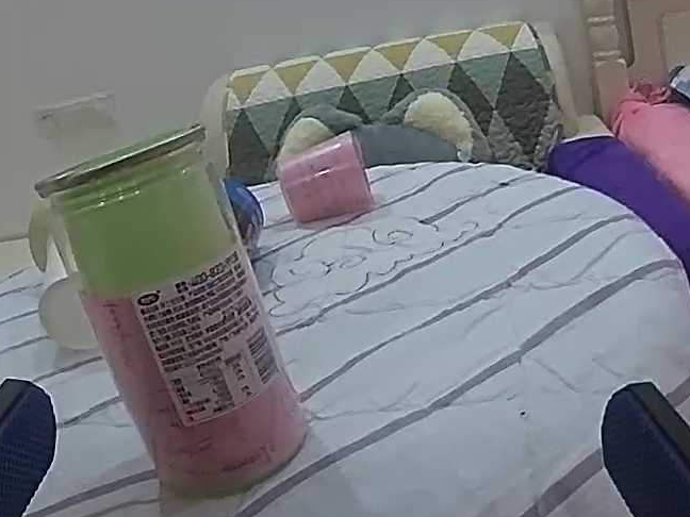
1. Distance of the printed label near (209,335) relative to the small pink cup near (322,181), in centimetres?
31 centimetres
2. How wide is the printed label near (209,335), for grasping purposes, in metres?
0.04 metres
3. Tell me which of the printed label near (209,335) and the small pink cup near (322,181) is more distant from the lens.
The small pink cup
